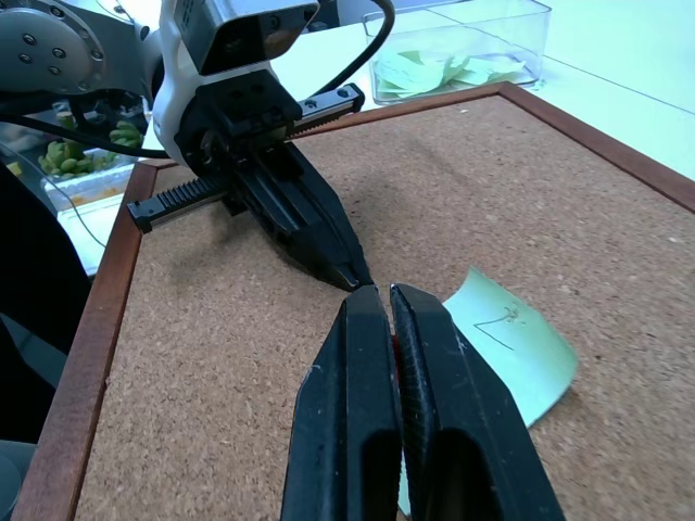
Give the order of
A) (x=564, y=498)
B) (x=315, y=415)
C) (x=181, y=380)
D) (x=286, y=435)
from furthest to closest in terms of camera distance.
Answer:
1. (x=181, y=380)
2. (x=286, y=435)
3. (x=564, y=498)
4. (x=315, y=415)

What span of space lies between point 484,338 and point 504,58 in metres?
0.33

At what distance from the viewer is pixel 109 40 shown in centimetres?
23.5

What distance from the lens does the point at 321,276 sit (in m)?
0.19

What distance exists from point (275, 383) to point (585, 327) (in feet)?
0.38

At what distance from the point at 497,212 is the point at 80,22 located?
0.24 meters

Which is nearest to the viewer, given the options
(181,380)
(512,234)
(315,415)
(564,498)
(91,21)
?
(315,415)

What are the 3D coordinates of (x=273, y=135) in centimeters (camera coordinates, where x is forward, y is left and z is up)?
(18.8, 3.0, 5.6)

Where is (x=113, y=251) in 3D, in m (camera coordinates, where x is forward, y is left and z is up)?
(0.225, 0.120, 0.005)

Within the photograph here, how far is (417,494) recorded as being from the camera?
0.06 m

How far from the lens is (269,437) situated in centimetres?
13.7

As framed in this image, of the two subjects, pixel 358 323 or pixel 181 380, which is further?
pixel 181 380

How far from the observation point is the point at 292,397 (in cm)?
14.7

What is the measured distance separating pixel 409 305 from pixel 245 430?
3.38 inches

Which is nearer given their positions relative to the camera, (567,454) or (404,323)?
(404,323)

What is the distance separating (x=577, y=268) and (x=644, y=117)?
20.6 centimetres

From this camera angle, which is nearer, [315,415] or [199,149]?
[315,415]

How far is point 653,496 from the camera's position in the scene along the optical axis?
111mm

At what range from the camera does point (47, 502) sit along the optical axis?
0.13 m

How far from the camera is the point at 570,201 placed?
0.21 metres

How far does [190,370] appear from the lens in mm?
161

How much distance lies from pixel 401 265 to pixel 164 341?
105mm

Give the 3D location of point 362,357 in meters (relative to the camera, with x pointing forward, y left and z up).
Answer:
(0.069, -0.003, -0.016)
